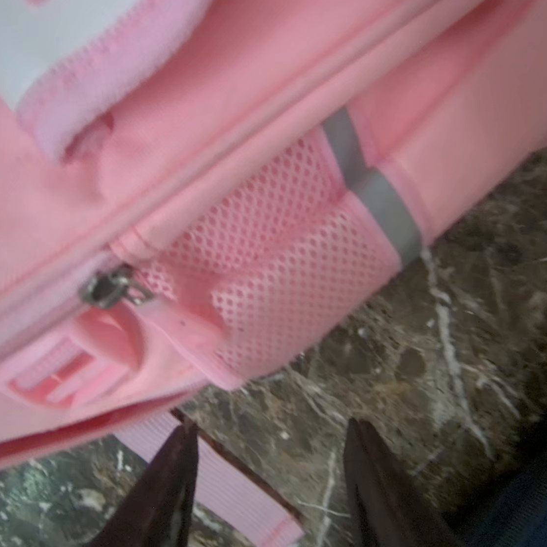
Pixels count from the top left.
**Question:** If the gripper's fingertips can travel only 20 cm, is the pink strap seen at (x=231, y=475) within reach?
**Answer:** Yes

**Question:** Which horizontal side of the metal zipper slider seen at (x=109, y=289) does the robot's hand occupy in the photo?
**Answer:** right

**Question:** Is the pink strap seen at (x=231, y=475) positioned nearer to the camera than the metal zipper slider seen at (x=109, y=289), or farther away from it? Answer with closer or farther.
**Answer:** farther

